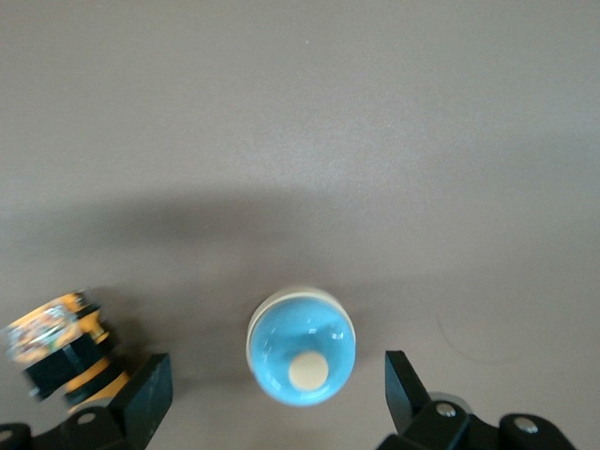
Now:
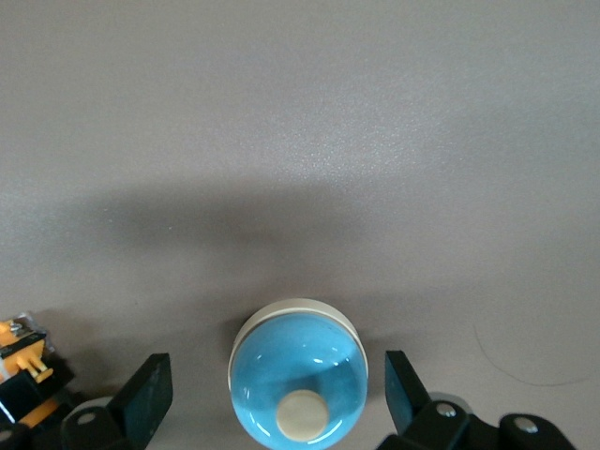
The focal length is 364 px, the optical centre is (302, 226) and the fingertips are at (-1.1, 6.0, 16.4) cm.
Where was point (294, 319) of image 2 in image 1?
[301, 301]
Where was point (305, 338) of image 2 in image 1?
[310, 315]
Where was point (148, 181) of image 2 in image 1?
[190, 188]
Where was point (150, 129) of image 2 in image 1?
[195, 148]
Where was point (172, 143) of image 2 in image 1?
[211, 160]
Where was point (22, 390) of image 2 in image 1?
[86, 348]
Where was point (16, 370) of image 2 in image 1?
[82, 333]
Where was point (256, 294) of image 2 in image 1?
[269, 282]
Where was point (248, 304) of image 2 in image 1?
[263, 290]
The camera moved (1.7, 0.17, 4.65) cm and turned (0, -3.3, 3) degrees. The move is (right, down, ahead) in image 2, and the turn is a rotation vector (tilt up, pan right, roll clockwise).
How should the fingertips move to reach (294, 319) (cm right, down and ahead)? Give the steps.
Same point in image 1: (301, 301)
Lens distortion: small
Without the rotation = (301, 301) rotated by (0, 3.3, -3) degrees = (326, 301)
Shift in x = 326 - 294 = 32 px
Pixels from centre = 326 - 302 = 24 px
Depth = (focal length · move right - pixels from centre · move ahead) / shift = (364 · 1.7 - 24 · 4.65) / 32 = (618.8 - 111.6) / 32 = 507.2 / 32 = 15.8 cm
Right of the camera = (x - centre x) · depth / focal length = (294 - 302) · 15.8 / 364 = -0.3 cm
Down from the camera = (y - centre y) · depth / focal length = (319 - 226) · 15.8 / 364 = 4.0 cm
Offset = (right, down, depth) - fingertips = (-0.3, 4.0, 15.8) - (-1.1, 6.0, 16.4) = (0.8, -2.0, -0.6) cm
Between the fingers? no
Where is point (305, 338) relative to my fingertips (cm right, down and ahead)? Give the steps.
Same point in image 1: (310, 315)
Lens distortion: small
Without the rotation = (310, 315) rotated by (0, 3.3, -3) degrees = (336, 314)
Shift in x = 336 - 305 = 31 px
Pixels from centre = 336 - 302 = 34 px
Depth = (focal length · move right - pixels from centre · move ahead) / shift = (364 · 1.7 - 34 · 4.65) / 31 = (618.8 - 158.1) / 31 = 460.7 / 31 = 14.9 cm
Right of the camera = (x - centre x) · depth / focal length = (305 - 302) · 14.9 / 364 = 0.1 cm
Down from the camera = (y - centre y) · depth / focal length = (338 - 226) · 14.9 / 364 = 4.6 cm
Offset = (right, down, depth) - fingertips = (0.1, 4.6, 14.9) - (-1.1, 6.0, 16.4) = (1.2, -1.4, -1.5) cm
Between the fingers? maybe
